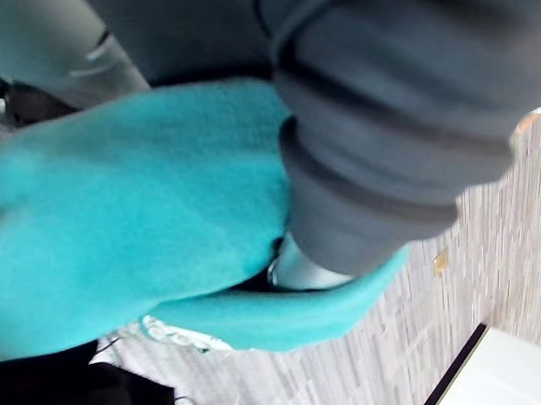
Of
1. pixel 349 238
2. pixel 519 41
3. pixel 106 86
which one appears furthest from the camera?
pixel 106 86

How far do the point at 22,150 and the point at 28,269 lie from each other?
1.41 inches

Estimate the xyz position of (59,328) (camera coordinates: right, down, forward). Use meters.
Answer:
(-0.069, 0.041, 0.095)

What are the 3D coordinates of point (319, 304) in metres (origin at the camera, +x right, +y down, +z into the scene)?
(0.013, 0.028, 0.075)

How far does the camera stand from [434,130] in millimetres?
45

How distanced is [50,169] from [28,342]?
0.066 m

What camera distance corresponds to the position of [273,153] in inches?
2.61

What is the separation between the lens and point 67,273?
84 mm

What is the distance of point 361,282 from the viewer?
0.247ft

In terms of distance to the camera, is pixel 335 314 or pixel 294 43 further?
pixel 335 314

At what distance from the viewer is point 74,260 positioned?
0.080 meters

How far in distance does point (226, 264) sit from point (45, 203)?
4.8 centimetres

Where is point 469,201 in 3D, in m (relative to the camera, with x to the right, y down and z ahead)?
(0.936, -0.006, 1.267)

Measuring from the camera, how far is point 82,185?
69 millimetres

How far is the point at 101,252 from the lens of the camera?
0.076 m

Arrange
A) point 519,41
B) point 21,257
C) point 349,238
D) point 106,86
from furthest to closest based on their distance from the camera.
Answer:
point 106,86 → point 21,257 → point 349,238 → point 519,41

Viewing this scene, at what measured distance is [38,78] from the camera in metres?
0.165

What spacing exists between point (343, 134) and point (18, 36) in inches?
6.48

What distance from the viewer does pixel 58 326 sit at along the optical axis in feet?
0.309

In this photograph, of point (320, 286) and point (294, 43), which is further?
point (320, 286)

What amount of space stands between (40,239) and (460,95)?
0.103m

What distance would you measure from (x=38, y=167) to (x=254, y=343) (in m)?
0.079

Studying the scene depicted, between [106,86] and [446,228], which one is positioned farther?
[106,86]
